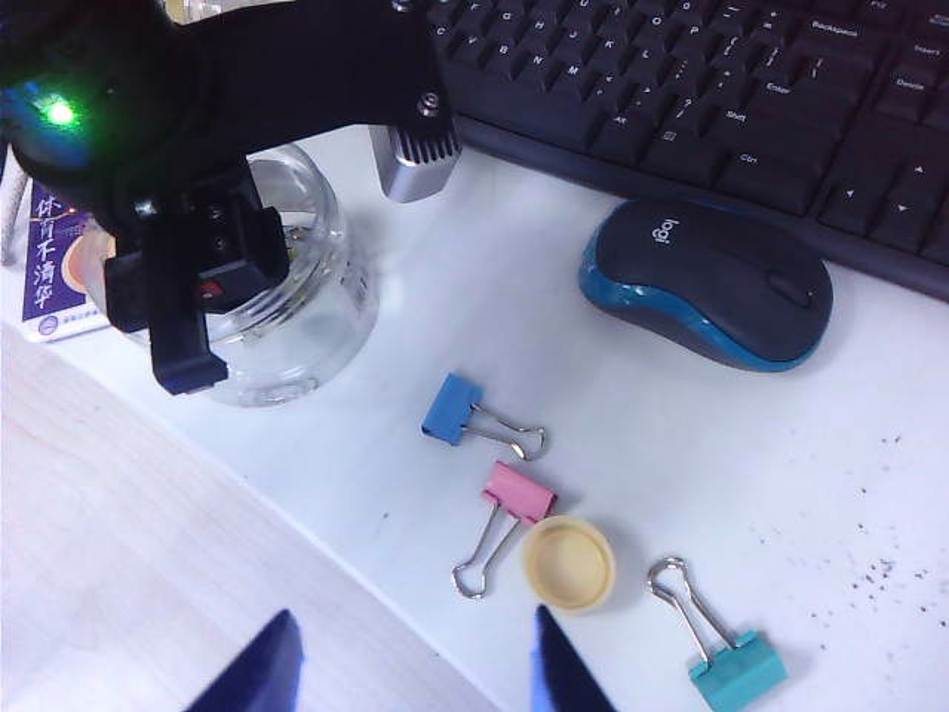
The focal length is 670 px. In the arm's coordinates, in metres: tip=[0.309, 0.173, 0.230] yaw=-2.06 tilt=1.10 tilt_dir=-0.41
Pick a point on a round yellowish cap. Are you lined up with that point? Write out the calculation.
Round yellowish cap: pixel (568, 556)
Going straight down, the gripper lands at: (524, 701)
Error right in the image ~ 0.017 m
Error up in the image ~ 0.045 m
Image right, in the arm's axes = (cos(yaw), sin(yaw)) = (cos(-2.06), sin(-2.06)) = (-0.470, -0.883)
Image up, in the arm's axes = (-sin(yaw), cos(yaw)) = (0.883, -0.470)
Move = error right * image right + error up * image up = 0.017 * (-0.470, -0.883) + 0.045 * (0.883, -0.470) = (0.032, -0.036) m
Target = tip + move = (0.309, 0.173) + (0.032, -0.036) = (0.341, 0.137) m
Distance to move = sqrt(0.032**2 + (-0.036)**2) = 0.048 m
Lined up (within 0.02 m)? 0.048 >= 0.02, so no
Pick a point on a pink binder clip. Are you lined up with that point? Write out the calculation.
Pink binder clip: pixel (525, 500)
Going straight down, the gripper lands at: (524, 701)
Error right in the image ~ 0.002 m
Error up in the image ~ 0.064 m
Image right, in the arm's axes = (cos(yaw), sin(yaw)) = (cos(-2.06), sin(-2.06)) = (-0.470, -0.883)
Image up, in the arm's axes = (-sin(yaw), cos(yaw)) = (0.883, -0.470)
Move = error right * image right + error up * image up = 0.002 * (-0.470, -0.883) + 0.064 * (0.883, -0.470) = (0.056, -0.032) m
Target = tip + move = (0.309, 0.173) + (0.056, -0.032) = (0.365, 0.141) m
Distance to move = sqrt(0.056**2 + (-0.032)**2) = 0.064 m
Lined up (within 0.02 m)? 0.064 >= 0.02, so no
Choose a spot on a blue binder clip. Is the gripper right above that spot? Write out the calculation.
Blue binder clip: pixel (452, 408)
Going straight down, the gripper lands at: (524, 701)
Error right in the image ~ -0.026 m
Error up in the image ~ 0.103 m
Image right, in the arm's axes = (cos(yaw), sin(yaw)) = (cos(-2.06), sin(-2.06)) = (-0.470, -0.883)
Image up, in the arm's axes = (-sin(yaw), cos(yaw)) = (0.883, -0.470)
Move = error right * image right + error up * image up = -0.026 * (-0.470, -0.883) + 0.103 * (0.883, -0.470) = (0.103, -0.025) m
Target = tip + move = (0.309, 0.173) + (0.103, -0.025) = (0.412, 0.148) m
Distance to move = sqrt(0.103**2 + (-0.025)**2) = 0.106 m
Lined up (within 0.02 m)? 0.106 >= 0.02, so no
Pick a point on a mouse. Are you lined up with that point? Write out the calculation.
Mouse: pixel (722, 282)
Going straight down, the gripper lands at: (524, 701)
Error right in the image ~ 0.078 m
Error up in the image ~ 0.136 m
Image right, in the arm's axes = (cos(yaw), sin(yaw)) = (cos(-2.06), sin(-2.06)) = (-0.470, -0.883)
Image up, in the arm's axes = (-sin(yaw), cos(yaw)) = (0.883, -0.470)
Move = error right * image right + error up * image up = 0.078 * (-0.470, -0.883) + 0.136 * (0.883, -0.470) = (0.083, -0.133) m
Target = tip + move = (0.309, 0.173) + (0.083, -0.133) = (0.392, 0.040) m
Distance to move = sqrt(0.083**2 + (-0.133)**2) = 0.157 m
Lined up (within 0.02 m)? 0.157 >= 0.02, so no
